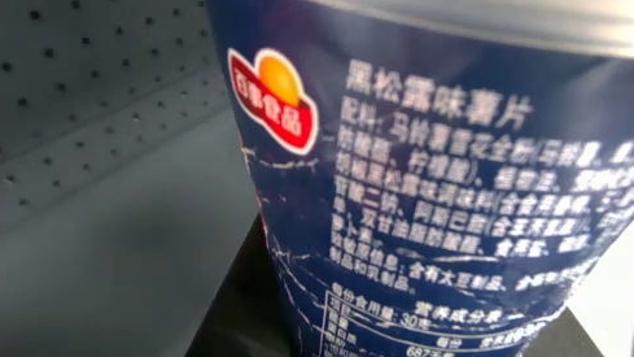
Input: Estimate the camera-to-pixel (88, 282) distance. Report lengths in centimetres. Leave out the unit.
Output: 28.7
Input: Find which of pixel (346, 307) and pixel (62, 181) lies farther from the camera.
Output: pixel (62, 181)
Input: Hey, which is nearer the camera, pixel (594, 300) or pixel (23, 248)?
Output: pixel (23, 248)
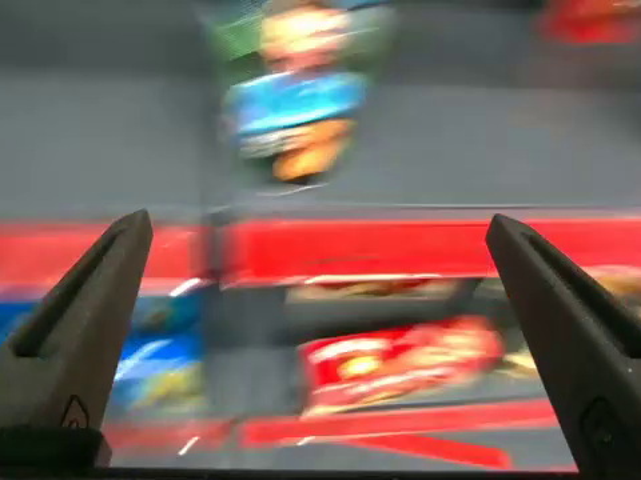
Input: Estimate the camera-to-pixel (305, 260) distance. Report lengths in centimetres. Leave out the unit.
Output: 26.0
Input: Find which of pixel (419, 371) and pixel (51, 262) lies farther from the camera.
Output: pixel (419, 371)
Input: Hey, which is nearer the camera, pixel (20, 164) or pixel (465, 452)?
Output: pixel (20, 164)
